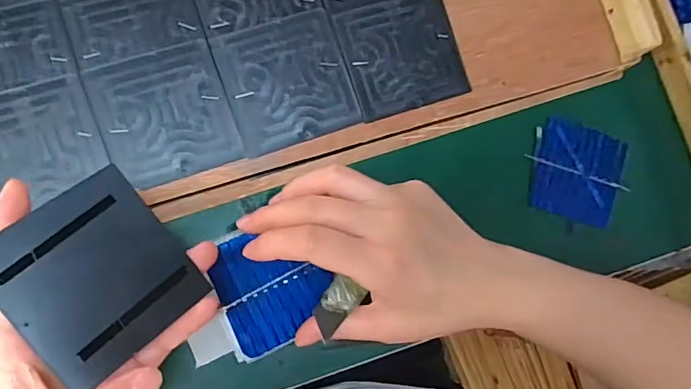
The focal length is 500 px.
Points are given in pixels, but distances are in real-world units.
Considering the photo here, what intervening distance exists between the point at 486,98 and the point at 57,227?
0.936 feet

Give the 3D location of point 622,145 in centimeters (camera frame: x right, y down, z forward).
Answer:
(20.6, -3.4, 41.9)

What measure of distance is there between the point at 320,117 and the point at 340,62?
0.132 feet

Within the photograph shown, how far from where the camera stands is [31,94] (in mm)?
283

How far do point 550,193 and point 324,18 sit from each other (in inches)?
8.21

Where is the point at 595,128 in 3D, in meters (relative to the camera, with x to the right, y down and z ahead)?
(0.185, -0.047, 0.416)

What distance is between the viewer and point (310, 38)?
0.337 meters

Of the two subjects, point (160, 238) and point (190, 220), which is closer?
point (160, 238)

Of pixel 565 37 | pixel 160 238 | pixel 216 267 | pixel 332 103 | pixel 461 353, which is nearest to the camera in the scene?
pixel 160 238

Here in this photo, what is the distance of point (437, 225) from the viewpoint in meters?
0.290

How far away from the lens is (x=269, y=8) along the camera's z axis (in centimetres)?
33.4

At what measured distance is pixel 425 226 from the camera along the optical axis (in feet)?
0.927

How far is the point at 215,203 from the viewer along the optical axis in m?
0.324

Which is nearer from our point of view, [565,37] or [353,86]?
[353,86]

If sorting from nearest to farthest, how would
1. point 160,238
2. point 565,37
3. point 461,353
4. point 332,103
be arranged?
point 160,238 → point 332,103 → point 565,37 → point 461,353

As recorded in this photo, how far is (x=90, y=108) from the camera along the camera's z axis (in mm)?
292

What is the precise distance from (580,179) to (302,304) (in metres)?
0.233

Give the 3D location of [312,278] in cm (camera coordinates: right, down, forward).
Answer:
(-2.2, 5.3, 31.4)

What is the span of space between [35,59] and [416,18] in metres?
0.244

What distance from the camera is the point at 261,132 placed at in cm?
32.0

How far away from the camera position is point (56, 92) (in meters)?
0.288

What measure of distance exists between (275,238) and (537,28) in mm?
248

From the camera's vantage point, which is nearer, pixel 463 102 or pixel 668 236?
pixel 463 102
